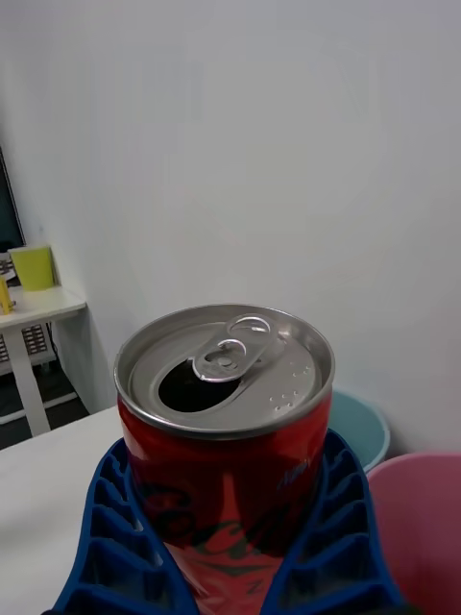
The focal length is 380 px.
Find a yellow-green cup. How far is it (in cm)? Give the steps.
Position in the image: (34, 266)
Edge pixels: (29, 248), (39, 290)
Size in the image = √((39 − 29)² + (290 − 248)²) = 43 px
Physical size ≈ 22.1 cm
Depth = focal length × physical size ÷ size in the image = 380 × 22.1 ÷ 43 = 195.3 cm
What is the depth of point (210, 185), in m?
0.563
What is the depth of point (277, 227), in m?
0.467
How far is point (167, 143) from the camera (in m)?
0.639
